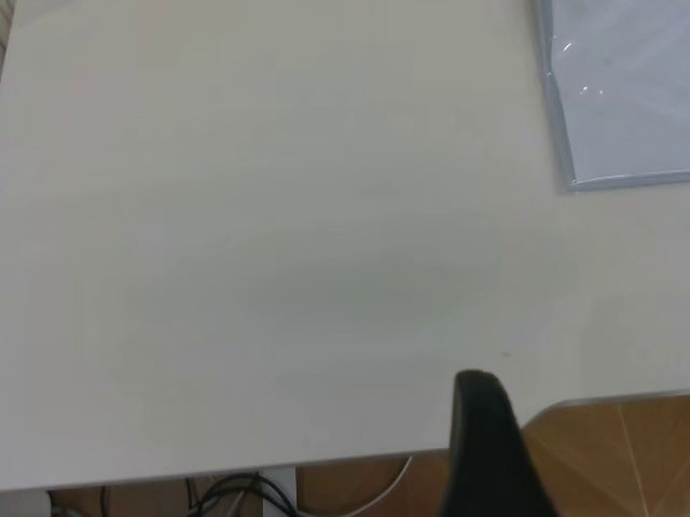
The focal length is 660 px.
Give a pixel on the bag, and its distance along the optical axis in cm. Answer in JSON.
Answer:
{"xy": [624, 96], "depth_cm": 56.0}

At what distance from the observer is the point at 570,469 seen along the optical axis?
1.19 m

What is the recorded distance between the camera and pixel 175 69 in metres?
0.60

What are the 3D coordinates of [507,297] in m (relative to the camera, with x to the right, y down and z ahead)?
(0.116, 0.024, 0.497)

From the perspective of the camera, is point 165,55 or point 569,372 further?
point 165,55

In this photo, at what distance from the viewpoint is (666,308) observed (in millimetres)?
488

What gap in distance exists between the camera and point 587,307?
491mm

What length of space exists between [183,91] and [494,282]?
321mm

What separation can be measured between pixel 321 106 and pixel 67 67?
24.0cm

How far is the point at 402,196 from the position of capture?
537 mm

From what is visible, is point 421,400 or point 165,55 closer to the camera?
point 421,400

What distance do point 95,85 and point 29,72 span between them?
0.07 metres

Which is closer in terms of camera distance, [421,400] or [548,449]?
[421,400]

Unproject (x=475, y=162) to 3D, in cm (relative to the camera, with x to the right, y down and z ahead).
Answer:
(10.2, -8.6, 54.6)

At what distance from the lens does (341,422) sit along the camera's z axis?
1.532 ft

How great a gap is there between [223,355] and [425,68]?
0.31 m

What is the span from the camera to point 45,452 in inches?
18.61

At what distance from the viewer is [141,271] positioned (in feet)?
1.72
